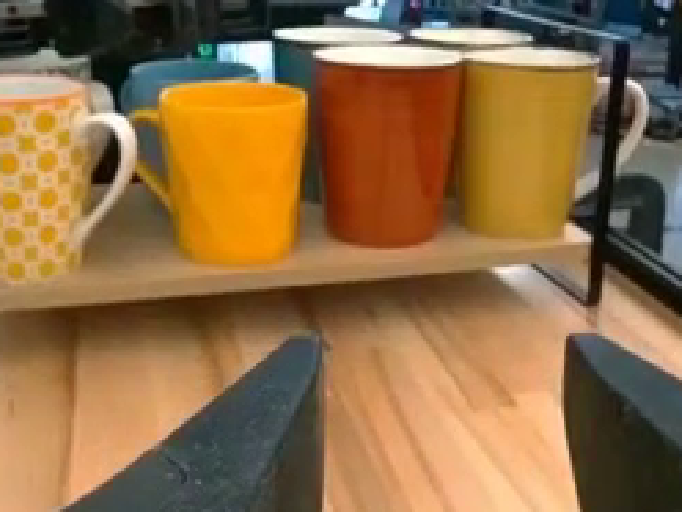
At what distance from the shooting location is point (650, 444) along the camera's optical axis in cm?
8.1

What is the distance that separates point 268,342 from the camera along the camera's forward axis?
550mm

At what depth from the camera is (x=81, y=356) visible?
0.530m

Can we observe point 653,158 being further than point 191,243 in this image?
Yes

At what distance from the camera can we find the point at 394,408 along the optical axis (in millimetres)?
484

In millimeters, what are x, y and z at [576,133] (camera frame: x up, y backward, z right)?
(79, -572, 152)

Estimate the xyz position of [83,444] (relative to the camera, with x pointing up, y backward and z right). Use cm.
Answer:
(-9.1, -44.5, -12.5)

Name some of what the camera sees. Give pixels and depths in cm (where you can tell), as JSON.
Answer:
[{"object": "bluish mug", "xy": [191, 72]}, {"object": "coffee mugs", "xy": [295, 155], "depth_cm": 53.3}, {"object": "shelf", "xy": [295, 260], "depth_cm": 55.6}]

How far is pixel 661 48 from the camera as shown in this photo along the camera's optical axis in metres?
5.084

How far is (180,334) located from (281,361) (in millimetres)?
472

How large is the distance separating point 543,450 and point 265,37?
1.086ft

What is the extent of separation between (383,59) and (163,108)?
13.7cm

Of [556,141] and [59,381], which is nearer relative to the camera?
[59,381]

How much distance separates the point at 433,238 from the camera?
59.3 cm

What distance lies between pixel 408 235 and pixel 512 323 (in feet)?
0.294

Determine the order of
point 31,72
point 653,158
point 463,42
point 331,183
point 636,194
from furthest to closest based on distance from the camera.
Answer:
point 653,158 → point 636,194 → point 463,42 → point 331,183 → point 31,72

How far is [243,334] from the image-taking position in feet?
1.843

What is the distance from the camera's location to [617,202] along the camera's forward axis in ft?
2.400
